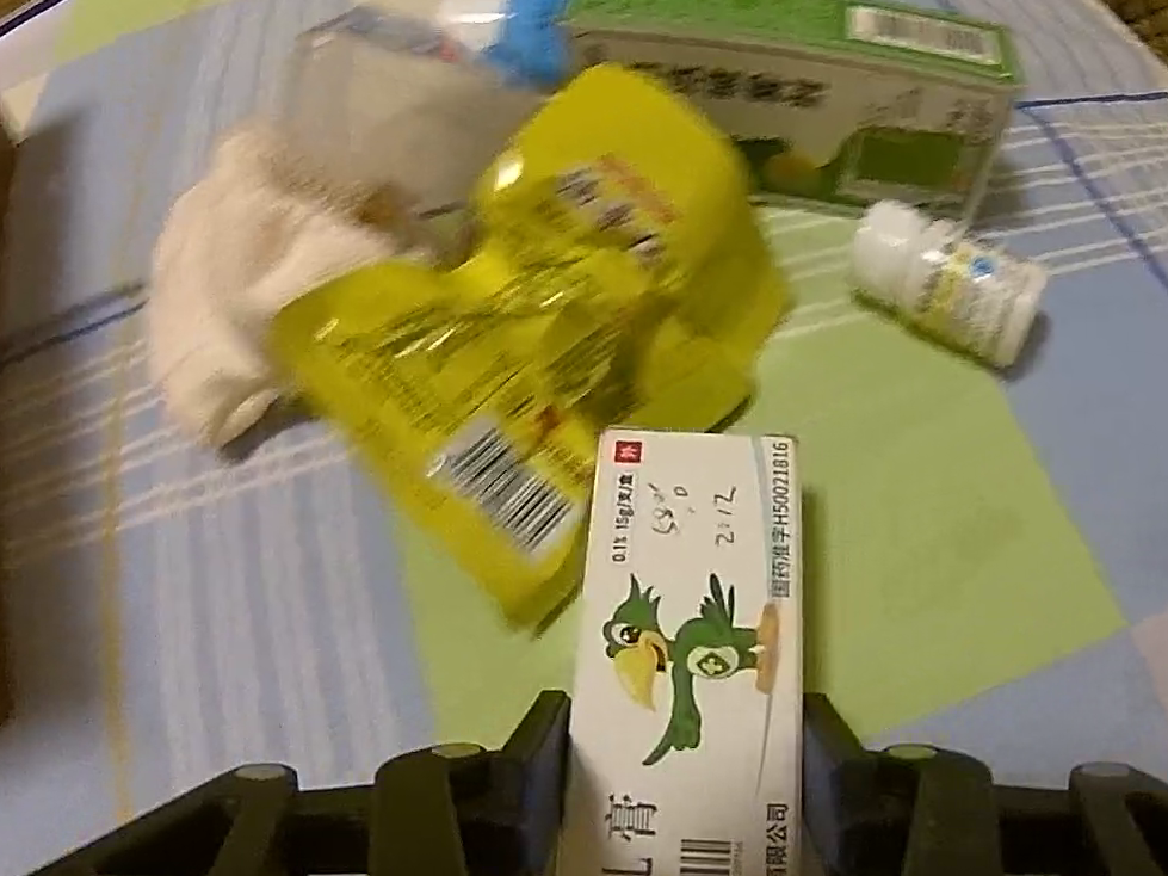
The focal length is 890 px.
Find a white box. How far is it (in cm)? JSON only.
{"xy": [685, 722], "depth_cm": 14.0}
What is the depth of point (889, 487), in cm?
20.1
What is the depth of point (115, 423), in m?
0.206
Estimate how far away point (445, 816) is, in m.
0.085
